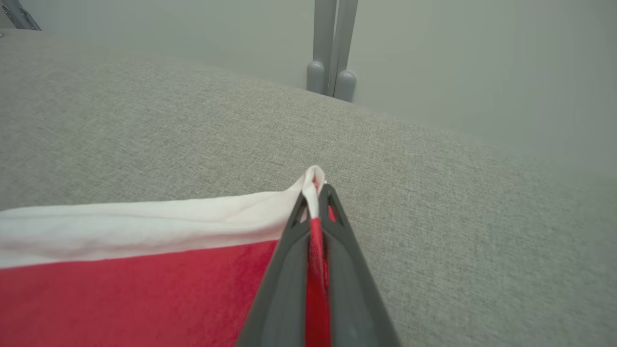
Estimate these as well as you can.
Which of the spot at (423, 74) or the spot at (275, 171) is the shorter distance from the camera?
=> spot at (275, 171)
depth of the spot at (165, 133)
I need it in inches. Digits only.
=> 6.7
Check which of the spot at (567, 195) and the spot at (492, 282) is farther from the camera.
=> spot at (567, 195)
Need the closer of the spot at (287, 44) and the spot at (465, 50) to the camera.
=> spot at (465, 50)
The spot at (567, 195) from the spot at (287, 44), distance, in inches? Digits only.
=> 19.1
